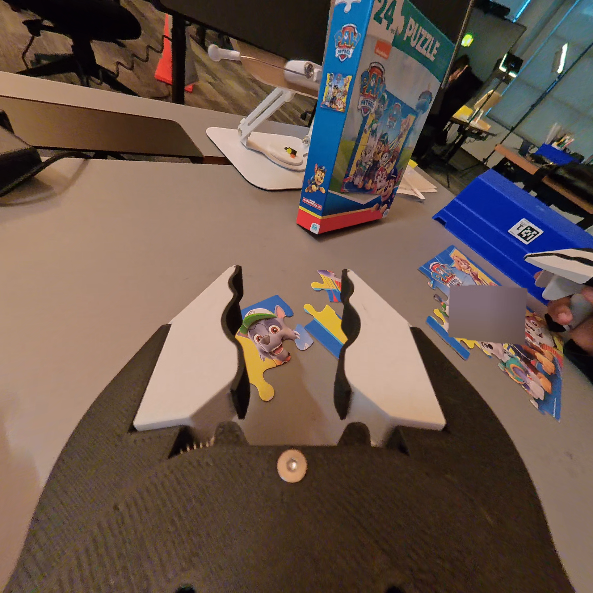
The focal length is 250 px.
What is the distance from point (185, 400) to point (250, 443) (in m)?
0.114

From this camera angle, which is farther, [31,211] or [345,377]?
[31,211]

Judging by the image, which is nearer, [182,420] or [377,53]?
[182,420]

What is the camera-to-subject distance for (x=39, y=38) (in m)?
1.744

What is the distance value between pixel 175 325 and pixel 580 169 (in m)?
1.987

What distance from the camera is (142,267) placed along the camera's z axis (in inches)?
8.17

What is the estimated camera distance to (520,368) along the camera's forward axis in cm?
31.7

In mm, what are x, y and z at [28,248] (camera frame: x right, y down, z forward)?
(-196, -35, 182)

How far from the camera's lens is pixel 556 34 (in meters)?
4.033

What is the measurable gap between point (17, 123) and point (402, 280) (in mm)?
466

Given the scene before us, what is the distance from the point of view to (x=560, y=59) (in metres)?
3.574

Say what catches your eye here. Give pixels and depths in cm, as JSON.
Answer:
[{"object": "puzzle box", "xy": [369, 128], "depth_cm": 27.2}]

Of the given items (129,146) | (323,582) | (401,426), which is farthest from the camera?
(129,146)

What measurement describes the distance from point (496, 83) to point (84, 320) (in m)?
5.827

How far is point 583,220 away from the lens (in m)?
1.244

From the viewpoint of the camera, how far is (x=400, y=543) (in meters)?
0.041

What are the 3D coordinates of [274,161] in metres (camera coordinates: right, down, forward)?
(-0.035, -0.217, 0.401)

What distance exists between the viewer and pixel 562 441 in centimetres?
26.6
